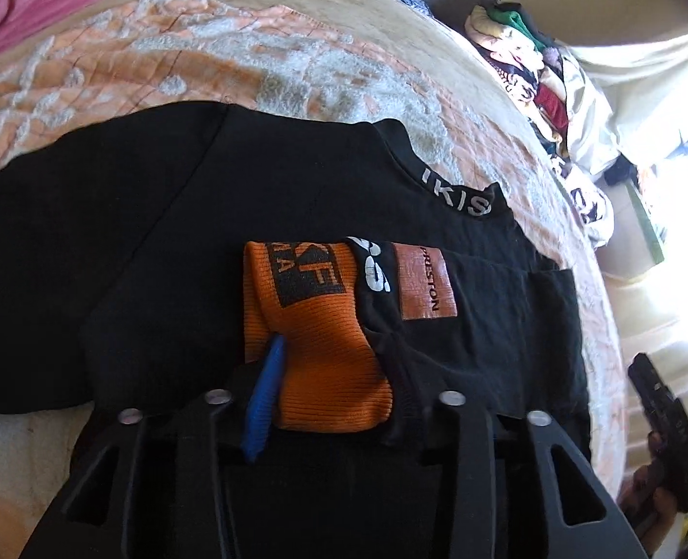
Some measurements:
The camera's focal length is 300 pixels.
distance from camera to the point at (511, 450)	6.2 centimeters
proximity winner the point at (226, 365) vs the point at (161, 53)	the point at (226, 365)
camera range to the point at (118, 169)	10.4 centimeters
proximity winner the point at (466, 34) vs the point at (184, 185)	the point at (184, 185)
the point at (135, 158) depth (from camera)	11.0 centimeters
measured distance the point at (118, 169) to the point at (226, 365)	10.4 centimeters
